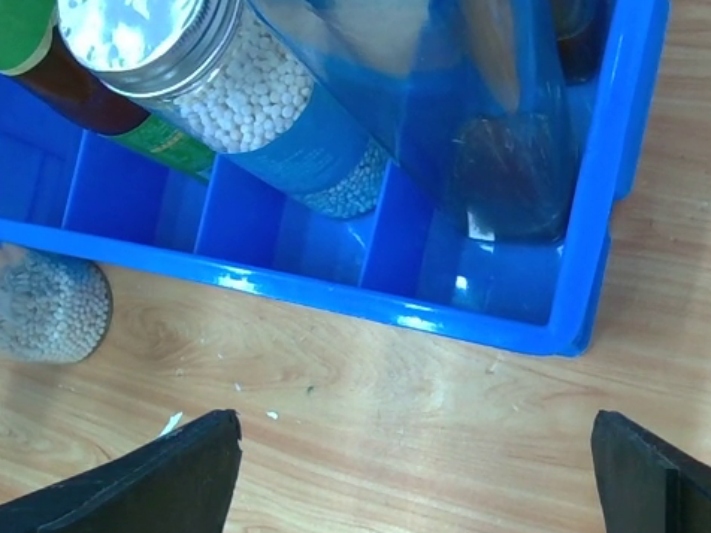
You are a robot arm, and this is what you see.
Relative to the jaws, the side-to-side position of the jar at (178, 48) is 6.8 cm to the left.
Measured along the approach axis, the fingertips are short of the jar at (178, 48) by 9.7 cm.
In the photo, the blue divided bin at (8, 178) is found to the left of the gripper.
In the gripper's forward direction, the gap from the tips to the blue divided bin at (8, 178) measures 21.7 cm.
